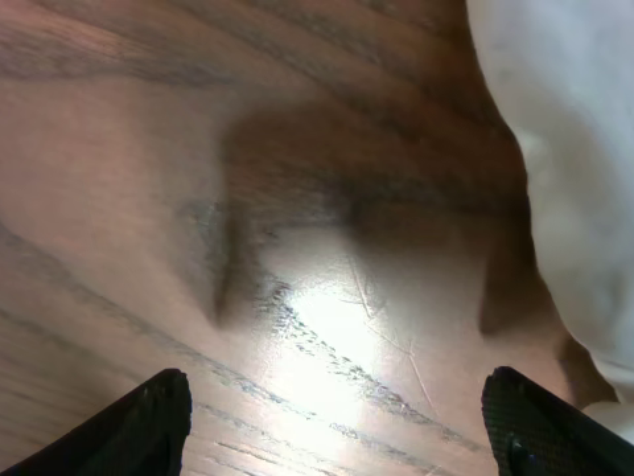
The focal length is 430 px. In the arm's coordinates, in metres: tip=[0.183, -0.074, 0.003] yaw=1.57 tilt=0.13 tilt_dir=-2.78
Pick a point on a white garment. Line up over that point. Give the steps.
White garment: at (621, 77)
Spot straight below the gripper: (338, 345)
Offset right in the image ≈ 0.055 m
Offset up in the image ≈ 0.066 m
Image right, in the arm's axes = (cos(yaw), sin(yaw)) = (cos(1.57), sin(1.57)) = (0.001, 1.000)
Image up, in the arm's axes = (-sin(yaw), cos(yaw)) = (-1.000, 0.001)
Move = offset right · image right + offset up · image up = 0.055 · (0.001, 1.000) + 0.066 · (-1.000, 0.001) = (-0.066, 0.055) m
Target = tip + move = (0.183, -0.074) + (-0.066, 0.055) = (0.117, -0.019) m
Distance to move = √((-0.066)² + 0.055²) = 0.086 m
Lined up before the move (within 0.02 m)? 0.086 ≥ 0.02, so no
